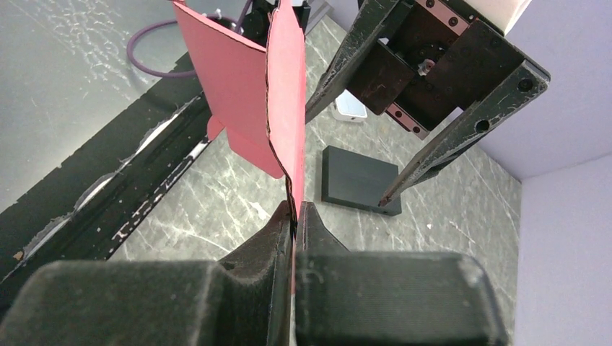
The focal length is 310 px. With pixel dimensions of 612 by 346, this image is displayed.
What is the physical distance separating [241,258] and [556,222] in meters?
0.882

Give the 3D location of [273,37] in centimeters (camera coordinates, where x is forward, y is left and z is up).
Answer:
(10.7, 1.3, 4.6)

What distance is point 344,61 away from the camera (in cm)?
21.2

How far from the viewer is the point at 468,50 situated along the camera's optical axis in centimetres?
20.2

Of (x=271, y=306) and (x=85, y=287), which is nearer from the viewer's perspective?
(x=85, y=287)

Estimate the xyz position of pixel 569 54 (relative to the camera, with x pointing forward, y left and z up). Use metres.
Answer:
(0.616, -0.514, 0.233)

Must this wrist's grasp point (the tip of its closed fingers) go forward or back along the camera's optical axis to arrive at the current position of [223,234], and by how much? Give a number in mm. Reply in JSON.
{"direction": "forward", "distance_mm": 296}

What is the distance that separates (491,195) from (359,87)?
68.0 cm

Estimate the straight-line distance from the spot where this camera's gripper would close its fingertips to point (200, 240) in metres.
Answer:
0.325

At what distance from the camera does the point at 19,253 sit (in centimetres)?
33.5

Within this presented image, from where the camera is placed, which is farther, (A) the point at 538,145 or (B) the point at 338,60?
(A) the point at 538,145

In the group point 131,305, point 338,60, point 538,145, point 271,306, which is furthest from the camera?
point 538,145

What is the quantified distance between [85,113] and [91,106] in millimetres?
13

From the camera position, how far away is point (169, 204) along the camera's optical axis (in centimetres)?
42.8

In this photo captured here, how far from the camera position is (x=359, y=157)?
0.587 metres

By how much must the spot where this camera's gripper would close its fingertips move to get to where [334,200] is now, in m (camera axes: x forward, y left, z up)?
(0.387, -0.045, -0.031)

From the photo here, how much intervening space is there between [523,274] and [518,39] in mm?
515

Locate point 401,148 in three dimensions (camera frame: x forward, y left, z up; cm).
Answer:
(69.0, -19.8, 5.2)

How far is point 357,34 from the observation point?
0.690 feet

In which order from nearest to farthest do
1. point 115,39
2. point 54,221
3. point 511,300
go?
1. point 54,221
2. point 115,39
3. point 511,300

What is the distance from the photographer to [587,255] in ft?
2.063

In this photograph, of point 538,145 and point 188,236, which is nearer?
point 188,236

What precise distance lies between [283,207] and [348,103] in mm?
531

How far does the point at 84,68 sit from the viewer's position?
0.439m

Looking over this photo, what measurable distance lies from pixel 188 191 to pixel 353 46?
331 mm

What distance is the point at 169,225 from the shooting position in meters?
0.417

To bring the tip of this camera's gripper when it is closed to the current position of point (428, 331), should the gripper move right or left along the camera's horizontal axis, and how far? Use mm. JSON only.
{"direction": "right", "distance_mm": 17}
